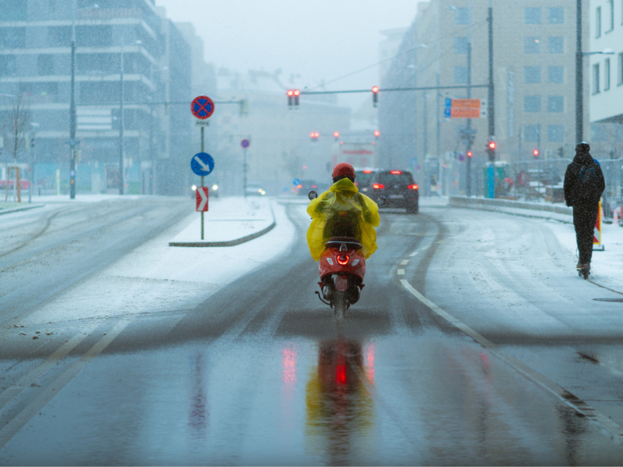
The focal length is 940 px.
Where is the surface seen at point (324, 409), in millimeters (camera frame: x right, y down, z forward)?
(78, 1051, 5621)

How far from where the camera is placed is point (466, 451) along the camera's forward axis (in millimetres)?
4688

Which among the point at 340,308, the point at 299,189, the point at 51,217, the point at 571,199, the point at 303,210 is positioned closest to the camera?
the point at 340,308

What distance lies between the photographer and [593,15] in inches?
2029

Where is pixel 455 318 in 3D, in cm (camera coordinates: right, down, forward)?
(151, 88, 981)

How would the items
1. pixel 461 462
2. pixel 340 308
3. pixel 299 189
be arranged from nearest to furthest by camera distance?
pixel 461 462, pixel 340 308, pixel 299 189

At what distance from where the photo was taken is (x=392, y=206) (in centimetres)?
3628

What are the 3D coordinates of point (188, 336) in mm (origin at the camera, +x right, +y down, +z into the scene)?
(-1121, 934, 8561)

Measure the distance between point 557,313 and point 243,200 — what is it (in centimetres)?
3685

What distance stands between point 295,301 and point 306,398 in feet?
17.6

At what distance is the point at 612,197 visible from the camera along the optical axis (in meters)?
26.7

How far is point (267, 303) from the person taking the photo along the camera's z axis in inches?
435

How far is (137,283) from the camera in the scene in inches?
526

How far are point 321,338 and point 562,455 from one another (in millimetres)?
4000

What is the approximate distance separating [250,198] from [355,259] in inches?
1641

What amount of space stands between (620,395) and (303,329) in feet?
11.9

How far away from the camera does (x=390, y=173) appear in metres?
36.1

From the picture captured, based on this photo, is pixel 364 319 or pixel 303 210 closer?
pixel 364 319

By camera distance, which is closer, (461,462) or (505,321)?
(461,462)

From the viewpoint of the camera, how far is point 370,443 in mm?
4821

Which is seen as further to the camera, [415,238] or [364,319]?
[415,238]

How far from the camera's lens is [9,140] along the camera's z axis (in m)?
53.3

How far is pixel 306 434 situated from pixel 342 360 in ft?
7.58
